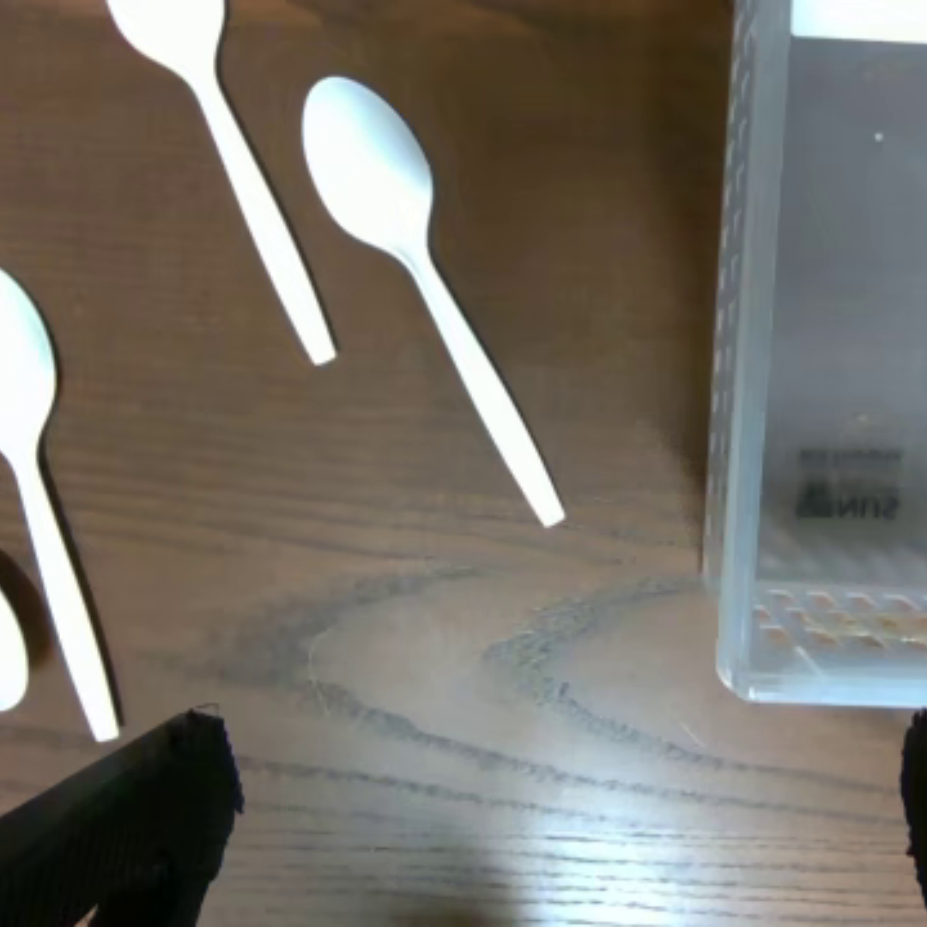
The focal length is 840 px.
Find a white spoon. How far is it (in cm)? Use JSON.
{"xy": [366, 166], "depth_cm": 28.0}
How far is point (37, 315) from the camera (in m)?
0.282
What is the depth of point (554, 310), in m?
0.288
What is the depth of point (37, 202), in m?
0.279
